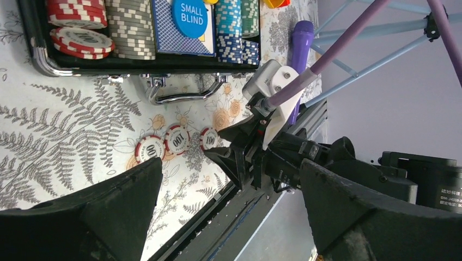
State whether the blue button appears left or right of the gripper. Pretty sure it's left.
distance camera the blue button Roughly 0.263 meters.
